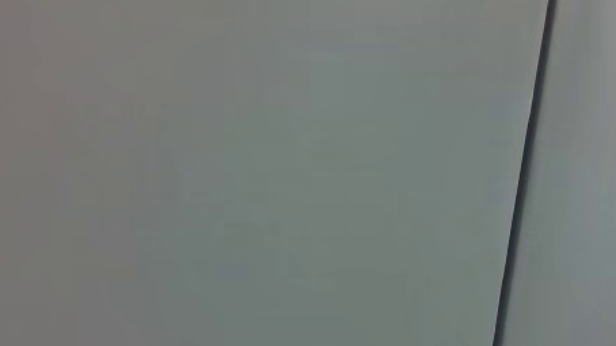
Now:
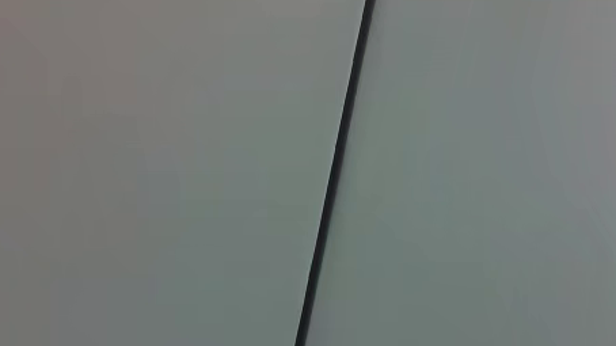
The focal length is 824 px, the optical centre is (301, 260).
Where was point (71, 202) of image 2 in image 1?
out of view
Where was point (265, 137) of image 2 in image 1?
[423, 342]
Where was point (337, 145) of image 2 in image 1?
[493, 345]
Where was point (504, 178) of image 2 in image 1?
out of view
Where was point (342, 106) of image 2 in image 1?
[498, 301]
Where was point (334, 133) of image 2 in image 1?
[491, 332]
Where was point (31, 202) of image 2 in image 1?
out of view
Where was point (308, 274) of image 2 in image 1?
out of view
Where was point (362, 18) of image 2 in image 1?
[515, 201]
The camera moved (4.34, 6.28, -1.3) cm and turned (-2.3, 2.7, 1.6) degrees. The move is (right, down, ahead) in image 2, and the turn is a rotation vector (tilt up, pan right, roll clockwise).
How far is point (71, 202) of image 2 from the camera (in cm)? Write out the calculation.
Same point in image 1: out of view, so can't triangulate
Depth by eye ≈ 27.0 cm
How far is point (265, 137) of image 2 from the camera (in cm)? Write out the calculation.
Same point in image 1: (423, 342)
Lens distortion: small
With the camera's turn undone = (423, 342) rotated by (2.3, -2.7, -1.6) degrees = (385, 305)
Disparity in y = 305 - 137 = 168 px
Pixels from centre = 305 - 260 = 45 px
Depth = (focal length · move down - pixels from centre · move ahead) / disparity = (824 · 6.28 - 45 · (-1.3)) / 168 = (5174.72 - (-58.5)) / 168 = 5233.22 / 168 = 31.2 cm
